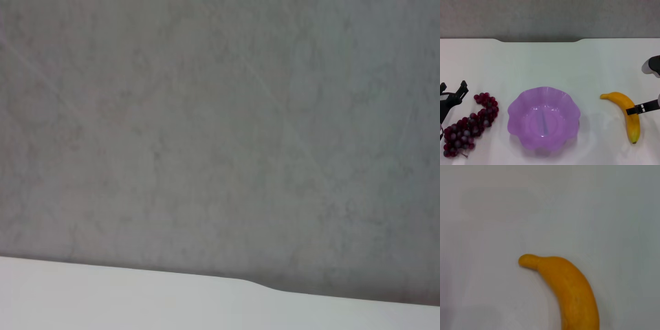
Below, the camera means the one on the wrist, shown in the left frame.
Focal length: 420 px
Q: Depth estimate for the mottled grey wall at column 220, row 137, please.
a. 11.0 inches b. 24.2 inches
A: b.
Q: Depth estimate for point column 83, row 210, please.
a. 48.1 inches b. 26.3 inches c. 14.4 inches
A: b.
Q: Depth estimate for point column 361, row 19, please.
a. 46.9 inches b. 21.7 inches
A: b.
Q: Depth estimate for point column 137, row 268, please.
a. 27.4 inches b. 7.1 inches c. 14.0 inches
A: a.
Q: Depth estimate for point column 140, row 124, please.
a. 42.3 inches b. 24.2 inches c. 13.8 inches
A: b.
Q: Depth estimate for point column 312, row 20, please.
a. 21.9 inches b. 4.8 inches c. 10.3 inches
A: a.
